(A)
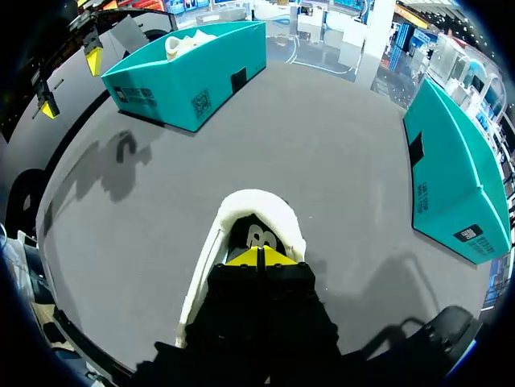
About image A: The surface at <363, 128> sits 27.6 centimeters from the camera.
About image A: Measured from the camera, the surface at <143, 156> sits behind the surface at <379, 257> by 8.9 centimeters.
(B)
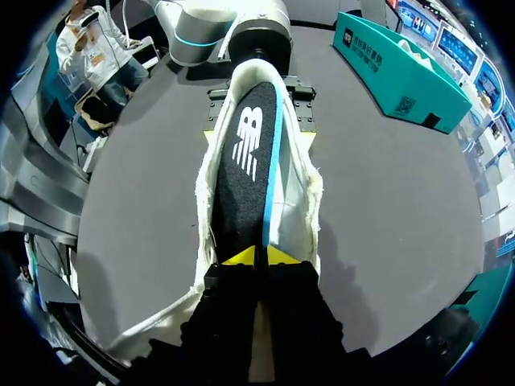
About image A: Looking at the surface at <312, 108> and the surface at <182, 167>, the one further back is the surface at <312, 108>.
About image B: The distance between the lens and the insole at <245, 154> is 11.7 centimeters.
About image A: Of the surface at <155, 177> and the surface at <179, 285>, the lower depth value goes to the surface at <179, 285>.
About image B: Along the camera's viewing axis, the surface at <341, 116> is 24.8 centimeters out.
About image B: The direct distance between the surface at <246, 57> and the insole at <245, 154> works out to 11.9 centimeters.
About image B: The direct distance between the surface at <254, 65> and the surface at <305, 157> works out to 8.6 centimeters.
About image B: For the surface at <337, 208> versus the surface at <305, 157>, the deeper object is the surface at <337, 208>.
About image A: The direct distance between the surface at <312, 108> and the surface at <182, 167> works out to 26.0 centimeters.
